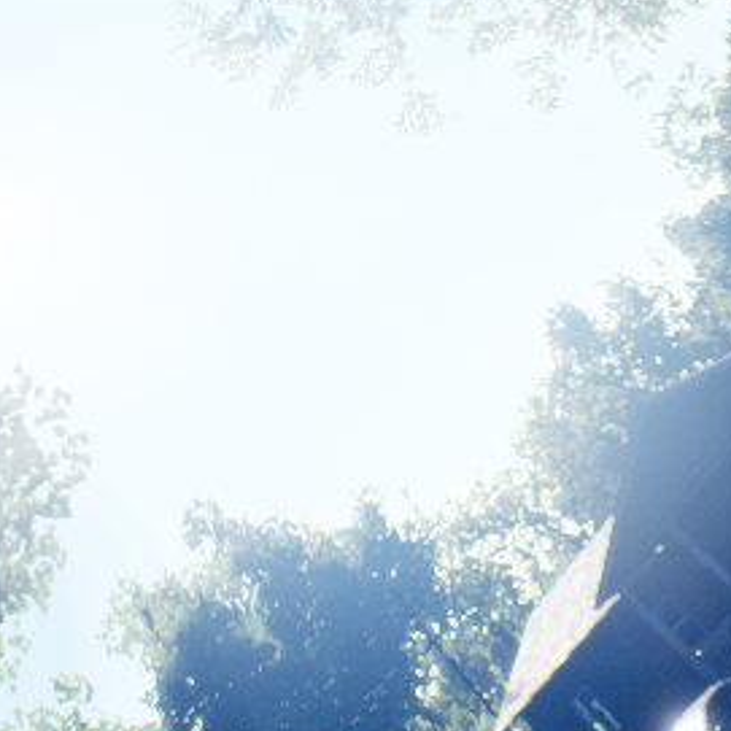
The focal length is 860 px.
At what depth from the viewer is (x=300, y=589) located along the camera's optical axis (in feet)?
277

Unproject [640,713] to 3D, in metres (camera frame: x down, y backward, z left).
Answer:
(10.86, -32.59, -8.74)

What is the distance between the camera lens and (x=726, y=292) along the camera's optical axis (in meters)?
80.2

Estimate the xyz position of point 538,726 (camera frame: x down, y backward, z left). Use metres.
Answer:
(12.36, -35.24, -5.85)

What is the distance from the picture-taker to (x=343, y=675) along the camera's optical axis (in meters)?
84.4

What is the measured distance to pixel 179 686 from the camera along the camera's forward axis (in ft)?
250

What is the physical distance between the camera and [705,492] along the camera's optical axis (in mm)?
27995

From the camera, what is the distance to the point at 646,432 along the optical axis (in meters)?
24.9

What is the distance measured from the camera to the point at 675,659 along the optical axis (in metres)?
31.4

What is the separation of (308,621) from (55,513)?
6213cm

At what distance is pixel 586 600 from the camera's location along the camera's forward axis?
3363 centimetres

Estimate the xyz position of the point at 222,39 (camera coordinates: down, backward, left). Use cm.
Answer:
(-861, -2109, 378)

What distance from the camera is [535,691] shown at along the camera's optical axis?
33.5 meters
